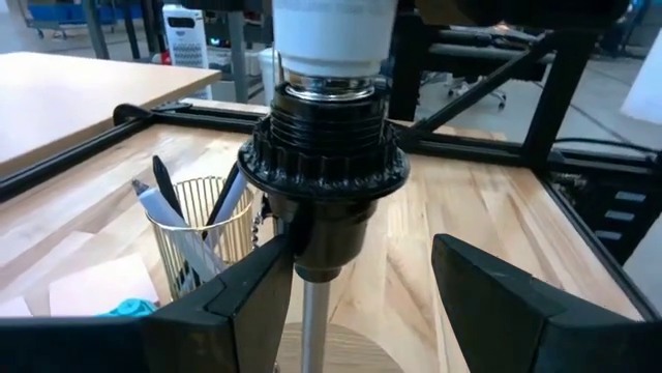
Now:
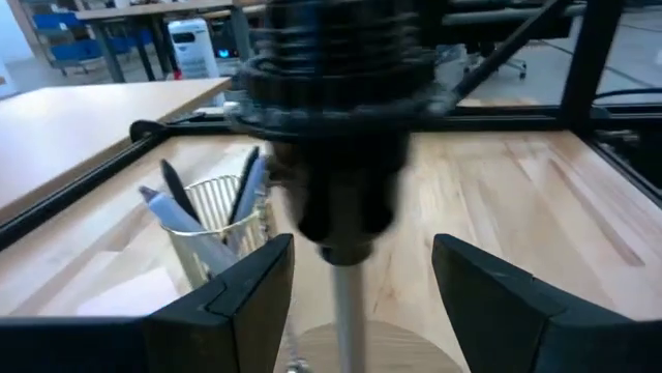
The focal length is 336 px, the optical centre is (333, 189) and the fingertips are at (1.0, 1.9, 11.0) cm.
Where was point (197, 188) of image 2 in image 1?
[183, 185]
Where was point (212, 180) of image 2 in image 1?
[198, 179]
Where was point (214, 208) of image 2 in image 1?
[197, 206]
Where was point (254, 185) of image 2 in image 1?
[237, 190]
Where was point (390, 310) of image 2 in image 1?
[348, 315]
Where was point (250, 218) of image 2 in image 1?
[231, 219]
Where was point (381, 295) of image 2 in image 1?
[340, 301]
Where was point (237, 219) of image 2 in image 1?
[218, 218]
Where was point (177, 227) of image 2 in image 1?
[163, 221]
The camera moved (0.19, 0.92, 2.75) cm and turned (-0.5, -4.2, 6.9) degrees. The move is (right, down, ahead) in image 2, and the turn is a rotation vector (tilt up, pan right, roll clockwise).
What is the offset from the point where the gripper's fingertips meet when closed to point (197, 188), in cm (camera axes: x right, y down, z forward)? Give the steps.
Same point in image 1: (183, 185)
Lens distortion: small
With the camera's turn undone = (183, 185) rotated by (0.5, 4.2, -6.9) degrees = (212, 198)
Shift in x = 212 - 197 = 15 px
Pixels from centre = 212 - 333 = -121 px
Depth = (focal length × move right - pixels from centre × move ahead) / shift = (336 × 0.19 - (-121) × 2.75) / 15 = (63.84 - (-332.75)) / 15 = 396.59 / 15 = 26.4 cm
Right of the camera ≈ -10.9 cm
Down from the camera ≈ -0.1 cm
From the fingertips = (right, down, depth) - fingertips = (-10.9, -0.1, 26.4) - (1.0, 1.9, 11.0) = (-11.9, -2.0, 15.4) cm
Between the fingers? no
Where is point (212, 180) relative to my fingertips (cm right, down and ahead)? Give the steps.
Same point in image 1: (198, 179)
Lens distortion: small
With the camera's turn undone = (198, 179) rotated by (0.5, 4.2, -6.9) degrees = (225, 191)
Shift in x = 225 - 212 = 13 px
Pixels from centre = 225 - 333 = -108 px
Depth = (focal length × move right - pixels from centre × move ahead) / shift = (336 × 0.19 - (-108) × 2.75) / 13 = (63.84 - (-297)) / 13 = 360.84 / 13 = 27.8 cm
Right of the camera = (x - centre x) × depth / focal length = (212 - 333) × 27.8 / 336 = -10.0 cm
Down from the camera = (y - centre y) × depth / focal length = (180 - 189) × 27.8 / 336 = -0.7 cm
From the fingertips = (right, down, depth) - fingertips = (-10.0, -0.7, 27.8) - (1.0, 1.9, 11.0) = (-11.0, -2.6, 16.8) cm
Between the fingers? no
